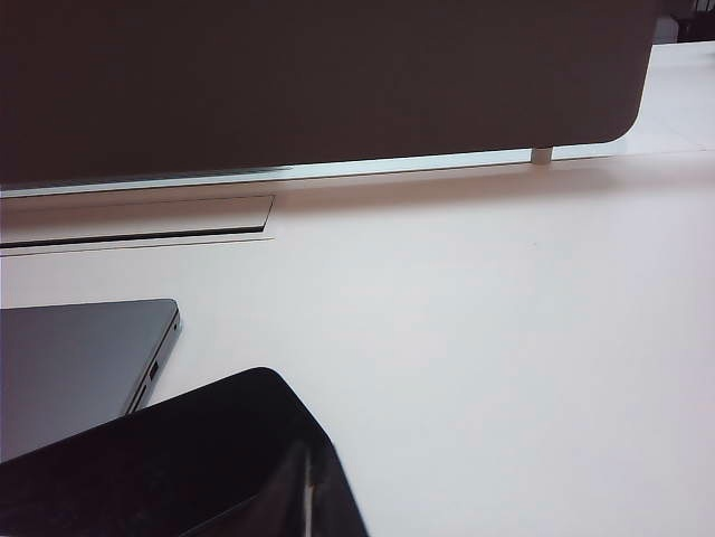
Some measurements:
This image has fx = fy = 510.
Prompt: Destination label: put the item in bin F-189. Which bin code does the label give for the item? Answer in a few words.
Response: F-189

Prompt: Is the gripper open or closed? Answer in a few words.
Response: Can't tell from this view

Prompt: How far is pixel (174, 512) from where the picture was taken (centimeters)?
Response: I'd say 22.6 cm.

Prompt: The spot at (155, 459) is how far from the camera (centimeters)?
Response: It's about 24.9 cm away.

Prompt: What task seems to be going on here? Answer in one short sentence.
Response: No clear task can be made out from this view of a desk.

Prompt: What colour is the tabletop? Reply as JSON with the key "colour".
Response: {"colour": "white"}

